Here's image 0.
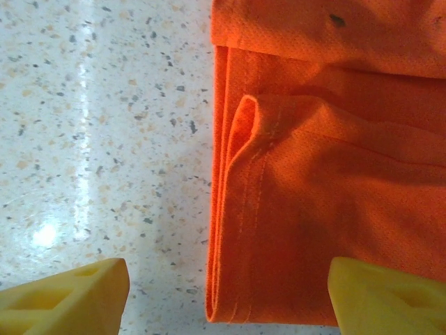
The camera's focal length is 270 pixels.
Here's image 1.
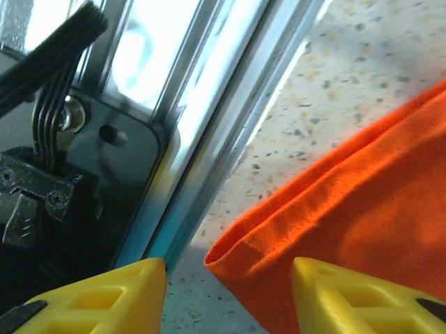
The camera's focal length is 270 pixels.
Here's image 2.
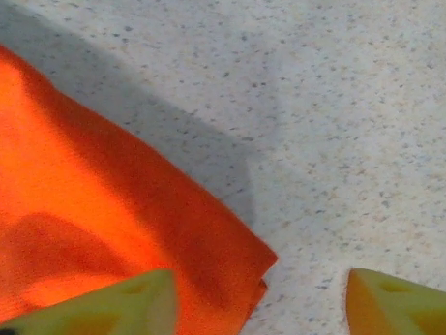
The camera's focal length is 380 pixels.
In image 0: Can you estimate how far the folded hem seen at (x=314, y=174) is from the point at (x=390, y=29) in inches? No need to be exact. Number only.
3
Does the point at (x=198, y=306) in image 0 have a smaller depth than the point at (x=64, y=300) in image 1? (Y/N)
N.
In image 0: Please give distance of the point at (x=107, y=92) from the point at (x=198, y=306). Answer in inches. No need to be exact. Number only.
4
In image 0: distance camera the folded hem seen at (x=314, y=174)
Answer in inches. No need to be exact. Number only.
5
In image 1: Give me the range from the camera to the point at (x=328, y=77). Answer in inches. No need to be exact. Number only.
4
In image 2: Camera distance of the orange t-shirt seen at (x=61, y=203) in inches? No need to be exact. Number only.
7
